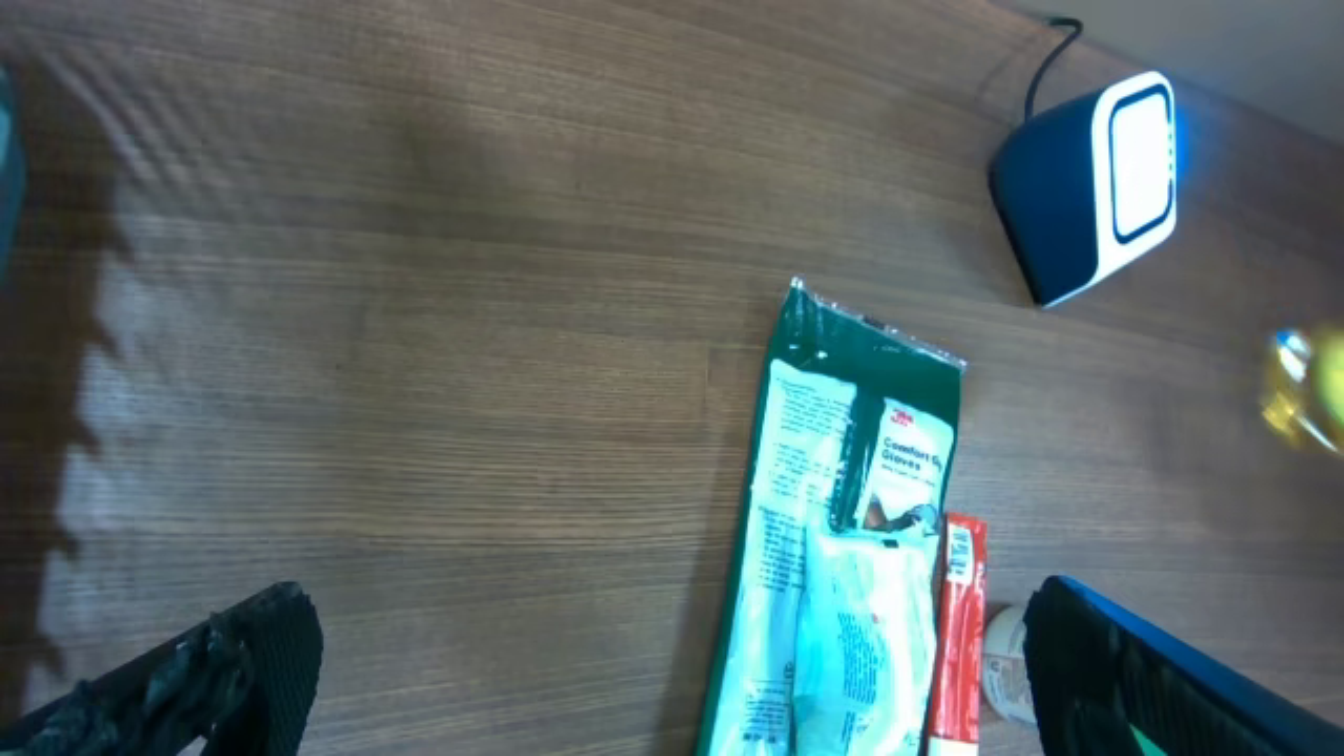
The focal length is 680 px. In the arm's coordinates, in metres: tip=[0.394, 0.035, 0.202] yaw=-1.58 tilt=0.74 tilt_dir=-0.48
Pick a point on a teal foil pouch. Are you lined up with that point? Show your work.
Teal foil pouch: pixel (824, 658)
Where the gripper would land if lowered straight down: (477, 541)
Gap right in the picture ~ 0.156 m
Gap up in the picture ~ -0.053 m
Picture right, in the arm's axes = (cos(yaw), sin(yaw)) = (cos(-1.58), sin(-1.58)) = (-0.009, -1.000)
Picture up, in the arm's axes = (-sin(yaw), cos(yaw)) = (1.000, -0.009)
Move = gap right * picture right + gap up * picture up = 0.156 * (-0.009, -1.000) + (-0.053) * (1.000, -0.009) = (-0.054, -0.156) m
Goal = tip + move = (0.394, 0.035) + (-0.054, -0.156) = (0.340, -0.121) m
Distance to move = sqrt((-0.054)**2 + (-0.156)**2) = 0.165 m
Lined up (within 0.02 m)? 0.165 >= 0.02, so no
